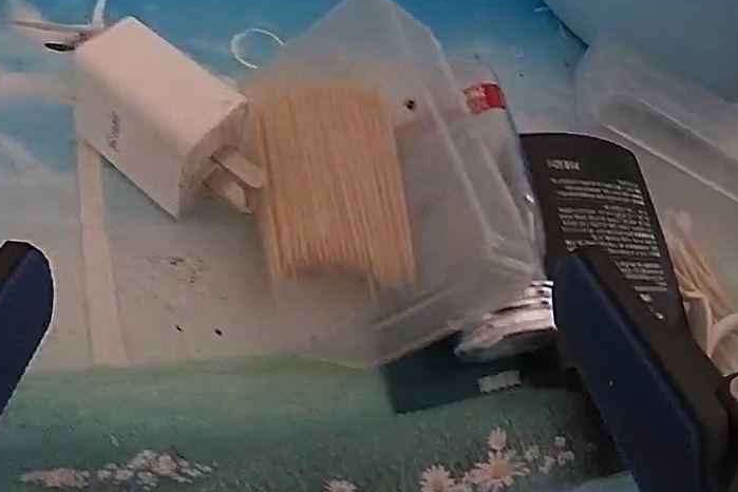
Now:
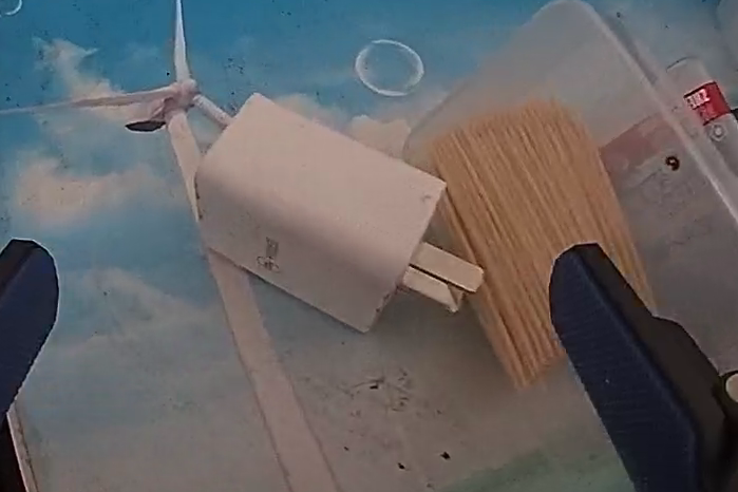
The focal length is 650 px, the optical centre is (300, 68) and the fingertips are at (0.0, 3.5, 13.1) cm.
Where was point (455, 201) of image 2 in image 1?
[261, 126]
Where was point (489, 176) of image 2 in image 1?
[292, 115]
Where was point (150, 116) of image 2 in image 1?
[64, 41]
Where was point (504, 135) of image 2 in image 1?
[319, 97]
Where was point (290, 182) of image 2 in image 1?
[137, 72]
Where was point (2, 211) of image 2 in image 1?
out of view
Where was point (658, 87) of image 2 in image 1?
[449, 75]
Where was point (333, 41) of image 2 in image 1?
[220, 23]
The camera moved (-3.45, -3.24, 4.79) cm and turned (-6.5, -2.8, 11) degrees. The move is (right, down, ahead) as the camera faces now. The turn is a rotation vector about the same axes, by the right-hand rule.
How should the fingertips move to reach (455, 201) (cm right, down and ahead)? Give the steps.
In image 1: (261, 126)
Lens distortion: small
Without the rotation = (261, 126) rotated by (6.5, 2.8, -11) degrees = (297, 56)
Parallax in x = 297 - 455 = -158 px
Pixels from centre = 297 - 300 = -3 px
Depth = (focal length × move right - pixels from centre × move ahead) / parallax = (650 × (-3.45) - (-3) × 4.79) / (-158) = (-2242.5 - (-14.37)) / (-158) = -2228.13 / (-158) = 14.1 cm
Right of the camera ≈ 3.5 cm
Down from the camera ≈ 3.0 cm
Offset = (right, down, depth) - fingertips = (3.5, 3.0, 14.1) - (0.0, 3.5, 13.1) = (3.5, -0.5, 1.0) cm
Between the fingers? maybe
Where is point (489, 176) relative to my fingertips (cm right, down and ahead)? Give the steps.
In image 1: (292, 115)
Lens distortion: small
Without the rotation = (292, 115) rotated by (6.5, 2.8, -11) degrees = (326, 39)
Parallax in x = 326 - 489 = -163 px
Pixels from centre = 326 - 300 = 26 px
Depth = (focal length × move right - pixels from centre × move ahead) / parallax = (650 × (-3.45) - 26 × 4.79) / (-163) = (-2242.5 - 124.54) / (-163) = -2367.04 / (-163) = 14.5 cm
Right of the camera ≈ 4.4 cm
Down from the camera ≈ 2.5 cm
Offset = (right, down, depth) - fingertips = (4.4, 2.5, 14.5) - (0.0, 3.5, 13.1) = (4.4, -1.0, 1.4) cm
Between the fingers? no
